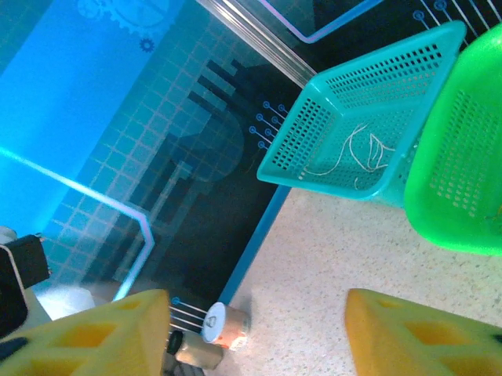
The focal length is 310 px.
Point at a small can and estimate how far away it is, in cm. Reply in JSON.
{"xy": [225, 328], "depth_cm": 54.9}
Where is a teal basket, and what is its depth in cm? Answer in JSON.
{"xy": [346, 141], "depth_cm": 62.1}
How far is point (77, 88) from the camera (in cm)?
59.9
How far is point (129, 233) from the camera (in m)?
0.662
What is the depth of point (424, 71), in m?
0.462
